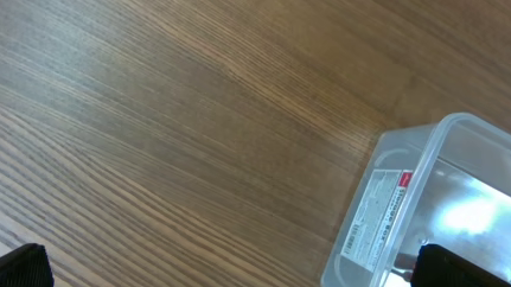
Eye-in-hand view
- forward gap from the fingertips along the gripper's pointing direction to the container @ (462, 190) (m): 0.245
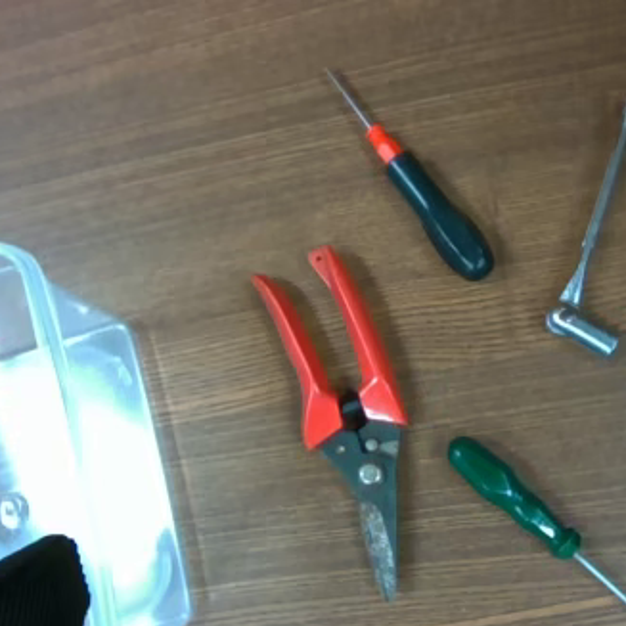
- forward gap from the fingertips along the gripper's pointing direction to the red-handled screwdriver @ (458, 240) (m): 0.226
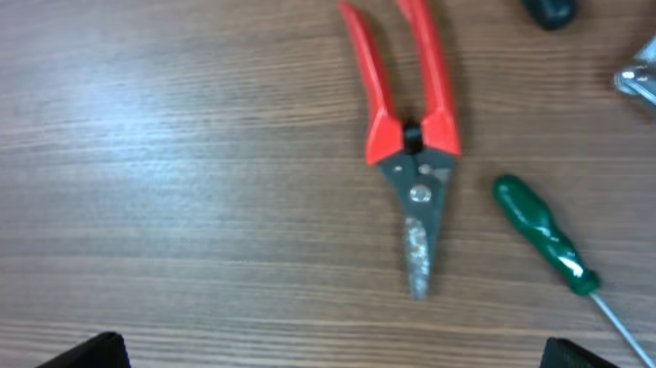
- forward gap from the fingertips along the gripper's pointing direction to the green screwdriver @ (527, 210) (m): 0.121
